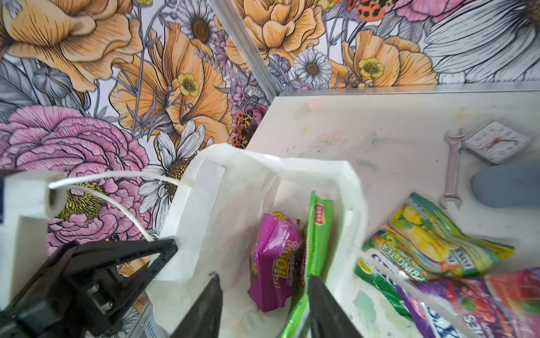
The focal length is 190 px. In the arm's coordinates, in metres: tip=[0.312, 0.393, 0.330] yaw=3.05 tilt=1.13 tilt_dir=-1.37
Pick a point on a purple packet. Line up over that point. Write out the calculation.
Purple packet: at (276, 245)
Where the gripper would land: (360, 303)
Offset right in the image ≈ -0.073 m
Offset up in the image ≈ 0.066 m
Image right, in the arm's axes = (cos(yaw), sin(yaw)) = (cos(3.05), sin(3.05)) = (-0.996, 0.091)
Image up, in the arm's axes = (-sin(yaw), cos(yaw)) = (-0.091, -0.996)
Move = offset right · image right + offset up · image up = -0.073 · (-0.996, 0.091) + 0.066 · (-0.091, -0.996) = (0.067, -0.072) m
Goal = tip + move = (0.312, 0.393) + (0.067, -0.072) = (0.379, 0.321) m
Distance to move = √(0.067² + (-0.072)²) = 0.098 m
Lined up to begin with (within 0.02 m)? 0.098 ≥ 0.02, so no
